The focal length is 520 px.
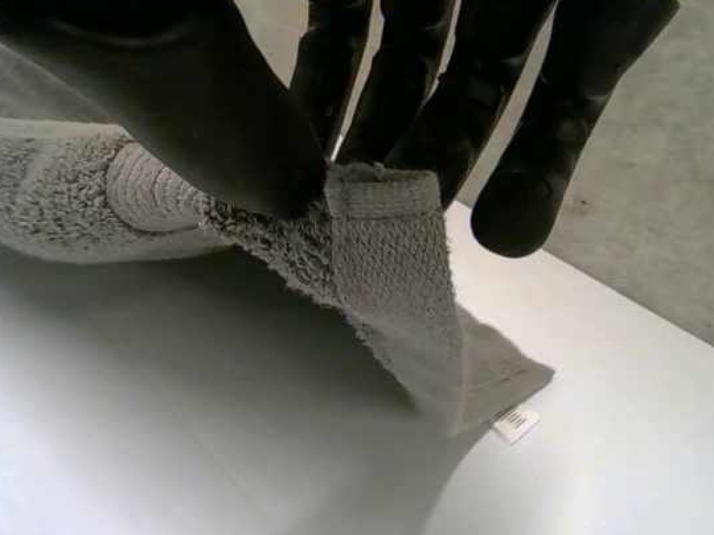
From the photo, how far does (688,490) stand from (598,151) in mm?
389

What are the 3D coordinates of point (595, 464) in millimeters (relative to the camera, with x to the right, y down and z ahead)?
(173, 143, 381)

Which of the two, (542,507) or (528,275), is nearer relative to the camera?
(542,507)

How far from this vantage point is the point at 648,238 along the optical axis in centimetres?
61.5

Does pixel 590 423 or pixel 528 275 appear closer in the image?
pixel 590 423

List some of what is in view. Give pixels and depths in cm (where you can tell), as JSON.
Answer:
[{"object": "small white label", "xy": [513, 420], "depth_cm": 39.0}, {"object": "towel", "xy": [380, 266]}]

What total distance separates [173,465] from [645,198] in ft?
1.89

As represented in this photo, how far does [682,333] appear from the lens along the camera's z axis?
1.974 feet

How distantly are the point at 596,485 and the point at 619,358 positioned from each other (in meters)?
0.18

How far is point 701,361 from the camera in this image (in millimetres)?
559

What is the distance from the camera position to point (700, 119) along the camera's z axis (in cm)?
55.8

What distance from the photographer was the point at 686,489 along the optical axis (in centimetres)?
39.0

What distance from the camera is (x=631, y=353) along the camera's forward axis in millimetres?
526

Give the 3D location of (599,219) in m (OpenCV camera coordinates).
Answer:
(0.298, -0.058, 0.642)

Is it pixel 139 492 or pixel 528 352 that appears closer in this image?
pixel 139 492

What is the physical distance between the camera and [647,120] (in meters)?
0.59

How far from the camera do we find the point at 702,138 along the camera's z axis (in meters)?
0.56

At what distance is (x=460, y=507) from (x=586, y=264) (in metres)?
0.44
